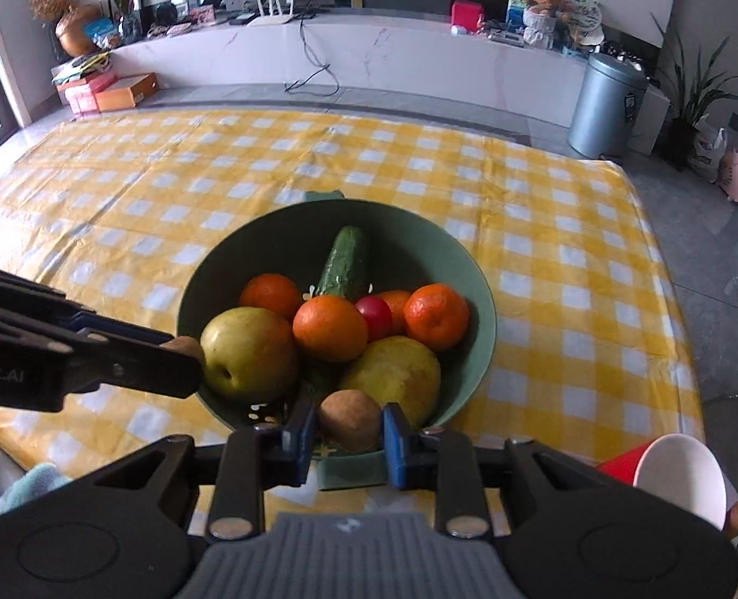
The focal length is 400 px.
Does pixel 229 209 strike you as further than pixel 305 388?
Yes

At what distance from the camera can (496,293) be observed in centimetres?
34.8

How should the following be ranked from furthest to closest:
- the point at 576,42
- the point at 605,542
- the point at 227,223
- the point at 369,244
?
the point at 576,42 → the point at 227,223 → the point at 369,244 → the point at 605,542

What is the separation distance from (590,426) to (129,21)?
261.4 centimetres

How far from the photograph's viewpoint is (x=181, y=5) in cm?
162.3

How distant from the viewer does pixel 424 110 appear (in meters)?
1.480

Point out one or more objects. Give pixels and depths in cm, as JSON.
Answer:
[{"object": "small red fruit", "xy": [376, 314], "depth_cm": 25.6}, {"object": "grey bin", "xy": [605, 104], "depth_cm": 114.9}, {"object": "green bowl", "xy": [481, 299], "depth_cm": 25.2}, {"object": "red paper cup", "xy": [676, 477], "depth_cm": 16.4}]

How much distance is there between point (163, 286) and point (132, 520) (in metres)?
0.340

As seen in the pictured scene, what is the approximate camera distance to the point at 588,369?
11.67 inches

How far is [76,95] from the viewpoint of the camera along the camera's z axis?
1663 mm

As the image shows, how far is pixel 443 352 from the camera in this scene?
10.99 inches

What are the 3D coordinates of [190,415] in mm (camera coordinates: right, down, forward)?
(-132, 86, 268)

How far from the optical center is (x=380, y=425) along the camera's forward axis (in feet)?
0.425

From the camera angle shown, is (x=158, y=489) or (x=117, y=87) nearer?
(x=158, y=489)

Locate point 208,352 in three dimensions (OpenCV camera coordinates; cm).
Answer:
(-9.1, 3.0, 21.4)

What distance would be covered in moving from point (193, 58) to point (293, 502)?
2094 mm

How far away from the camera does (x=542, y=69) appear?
133.5 cm

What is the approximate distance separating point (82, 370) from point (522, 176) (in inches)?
19.92
